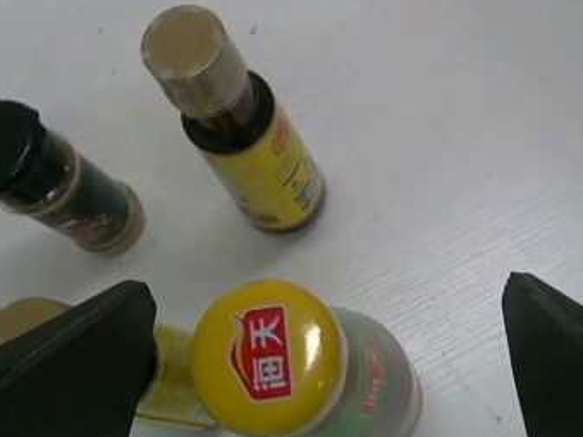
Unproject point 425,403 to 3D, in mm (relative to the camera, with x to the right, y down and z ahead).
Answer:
(63, 86, 312)

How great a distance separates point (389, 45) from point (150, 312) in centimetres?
26.3

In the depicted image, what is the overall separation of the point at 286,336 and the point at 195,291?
0.706 ft

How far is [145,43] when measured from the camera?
0.218m

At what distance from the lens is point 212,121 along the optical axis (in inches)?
9.46

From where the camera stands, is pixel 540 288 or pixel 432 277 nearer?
pixel 540 288

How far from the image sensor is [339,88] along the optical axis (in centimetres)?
37.0

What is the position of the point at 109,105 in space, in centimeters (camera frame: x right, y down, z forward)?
(-10.4, -6.5, 39.8)

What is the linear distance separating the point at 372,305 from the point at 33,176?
163 mm

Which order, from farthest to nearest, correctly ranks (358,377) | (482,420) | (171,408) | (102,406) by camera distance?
(482,420) → (171,408) → (358,377) → (102,406)

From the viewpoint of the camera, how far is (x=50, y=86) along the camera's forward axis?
0.410 metres

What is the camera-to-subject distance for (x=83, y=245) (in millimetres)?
352

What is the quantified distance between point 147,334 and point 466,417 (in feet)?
0.666

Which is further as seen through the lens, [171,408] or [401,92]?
[401,92]

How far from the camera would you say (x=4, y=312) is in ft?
0.662

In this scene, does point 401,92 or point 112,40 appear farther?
point 112,40

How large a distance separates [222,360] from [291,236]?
0.208m

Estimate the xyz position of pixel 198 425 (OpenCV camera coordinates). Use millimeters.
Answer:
(-41, 93, 309)

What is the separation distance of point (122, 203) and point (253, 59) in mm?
111

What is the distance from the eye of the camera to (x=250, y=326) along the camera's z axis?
0.145 meters

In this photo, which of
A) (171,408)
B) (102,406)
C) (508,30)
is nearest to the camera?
(102,406)

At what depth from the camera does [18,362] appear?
0.330 ft

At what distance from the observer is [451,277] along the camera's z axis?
0.326 meters
